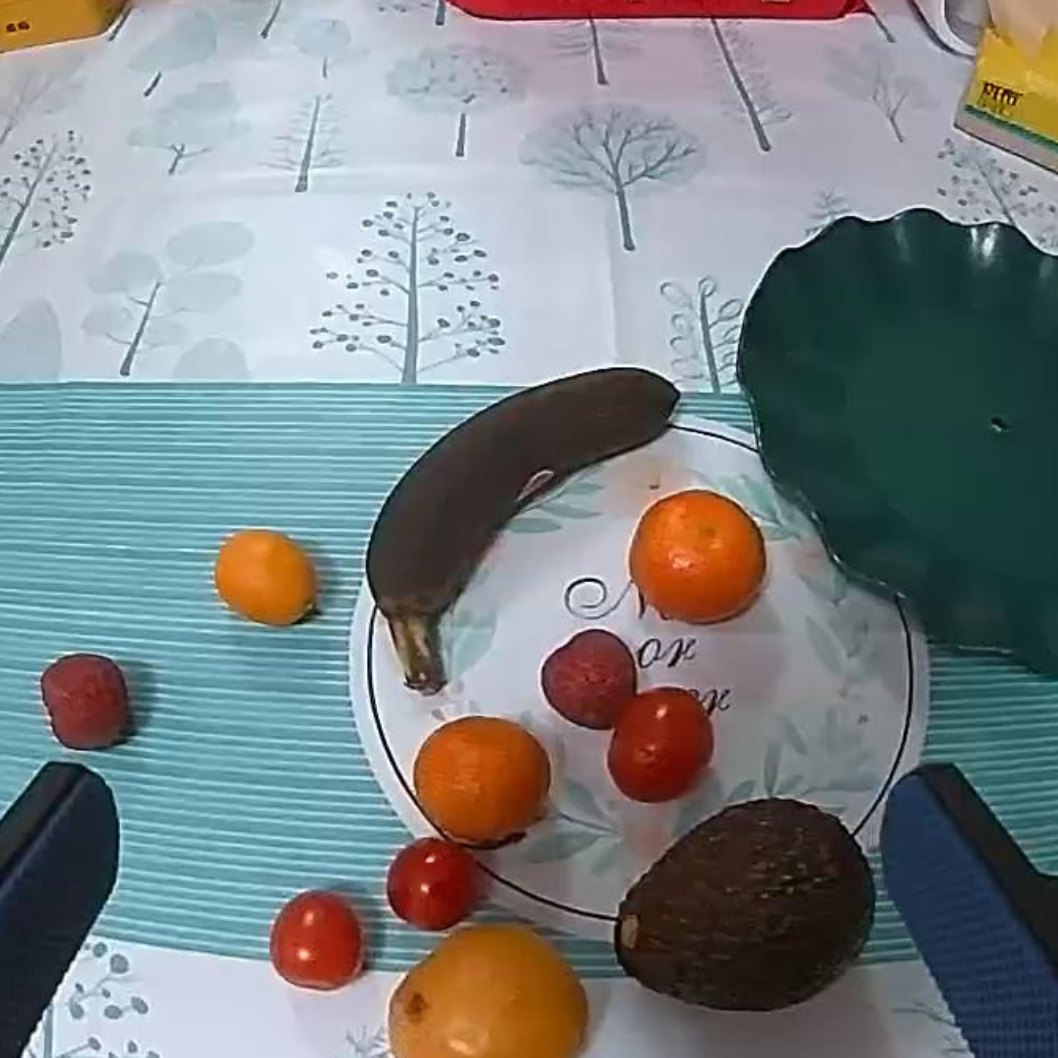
Camera distance of the dark bumpy avocado located at x=754, y=913? Round it. Answer: roughly 23 cm
the little orange located at x=694, y=557, width
Round it. Answer: roughly 5 cm
distance from camera to the little orange located at x=694, y=557? Round it. Answer: roughly 31 cm
